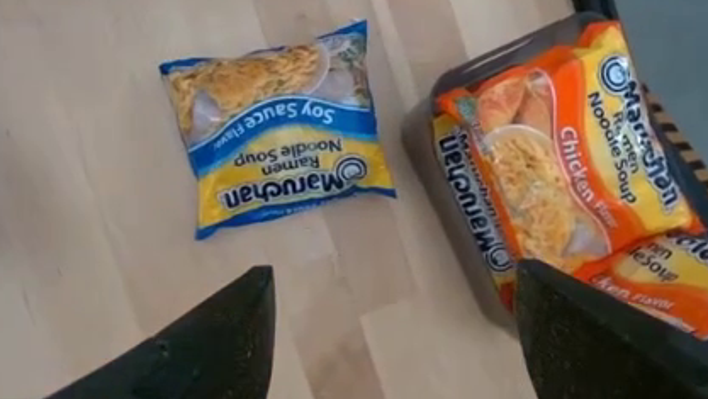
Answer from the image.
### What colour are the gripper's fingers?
Black

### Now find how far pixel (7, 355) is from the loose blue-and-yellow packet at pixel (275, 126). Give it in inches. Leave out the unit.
8.7

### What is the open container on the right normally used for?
Holding or storing things

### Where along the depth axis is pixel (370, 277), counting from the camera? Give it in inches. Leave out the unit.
15.4

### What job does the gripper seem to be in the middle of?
Sorting or packing packets into a bin

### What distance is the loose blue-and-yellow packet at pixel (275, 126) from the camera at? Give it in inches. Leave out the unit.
13.4

